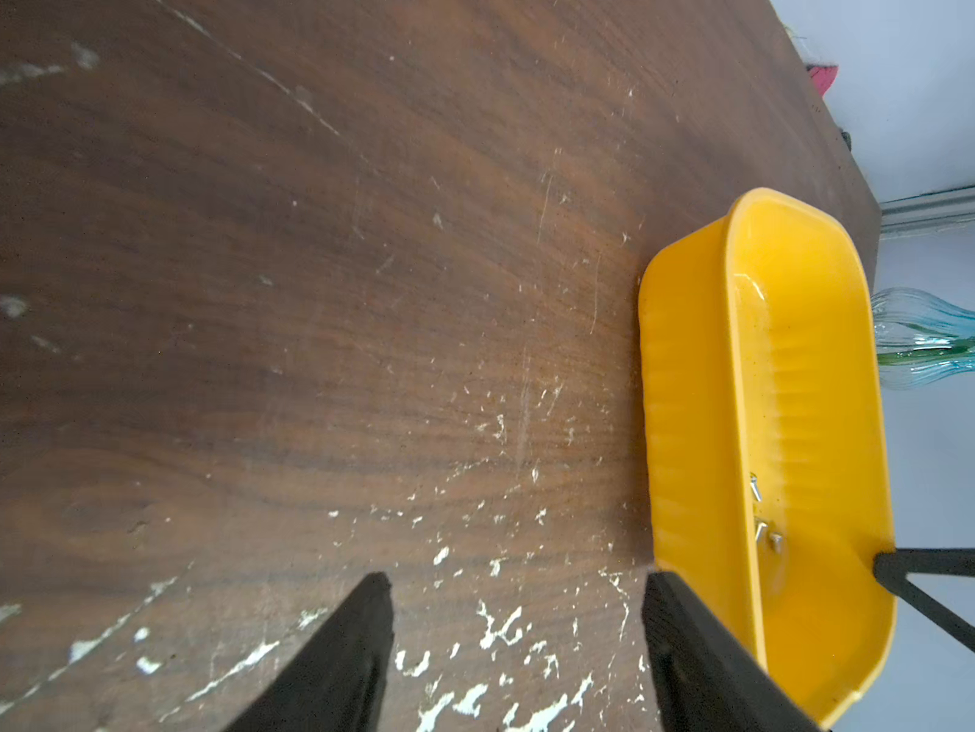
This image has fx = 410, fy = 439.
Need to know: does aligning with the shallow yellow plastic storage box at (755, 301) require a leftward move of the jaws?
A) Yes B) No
B
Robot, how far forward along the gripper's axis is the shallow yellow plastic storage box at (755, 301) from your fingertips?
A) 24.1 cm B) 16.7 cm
A
